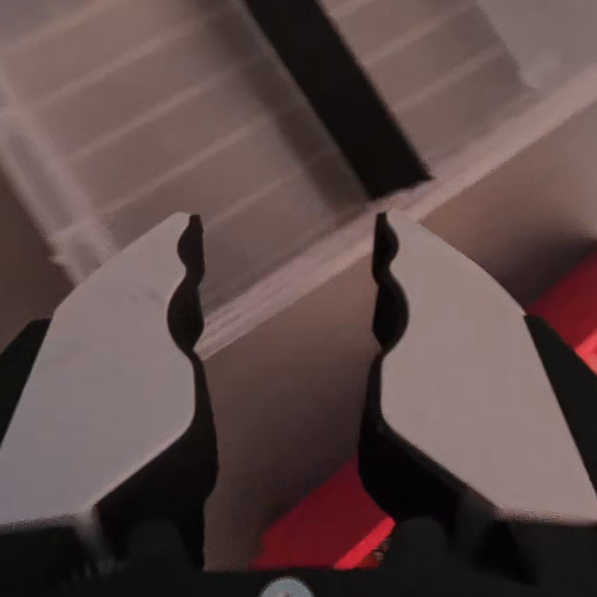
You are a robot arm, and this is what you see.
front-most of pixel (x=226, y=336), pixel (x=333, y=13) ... pixel (x=226, y=336)
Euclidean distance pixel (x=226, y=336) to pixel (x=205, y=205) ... 119 mm
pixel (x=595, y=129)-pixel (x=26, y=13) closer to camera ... pixel (x=26, y=13)
